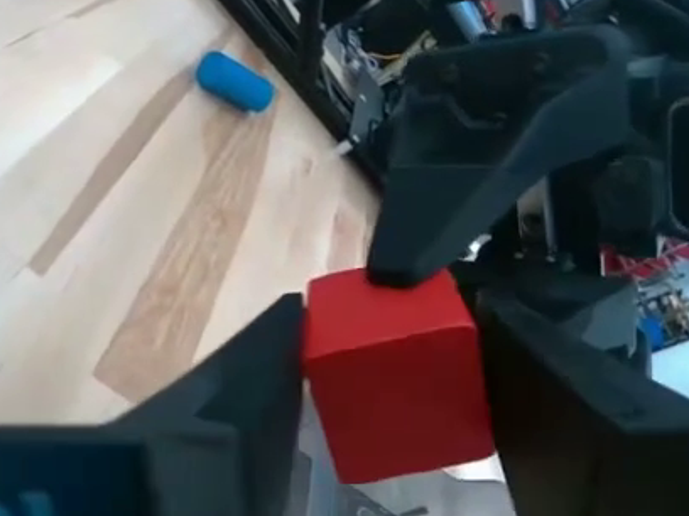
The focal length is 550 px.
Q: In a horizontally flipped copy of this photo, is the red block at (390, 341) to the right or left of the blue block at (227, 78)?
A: Left
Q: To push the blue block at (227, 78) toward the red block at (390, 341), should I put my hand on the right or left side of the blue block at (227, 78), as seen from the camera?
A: Left
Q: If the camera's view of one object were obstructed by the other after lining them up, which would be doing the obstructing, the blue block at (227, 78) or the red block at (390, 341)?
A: The red block
